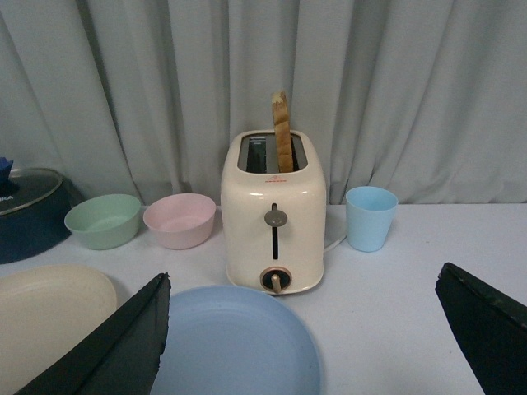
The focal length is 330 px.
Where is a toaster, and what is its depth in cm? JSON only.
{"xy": [273, 210], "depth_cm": 35.9}
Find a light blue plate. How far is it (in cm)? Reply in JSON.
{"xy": [236, 341], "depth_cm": 37.7}
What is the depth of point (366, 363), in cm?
35.4
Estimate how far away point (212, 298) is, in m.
0.418
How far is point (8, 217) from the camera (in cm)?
47.3
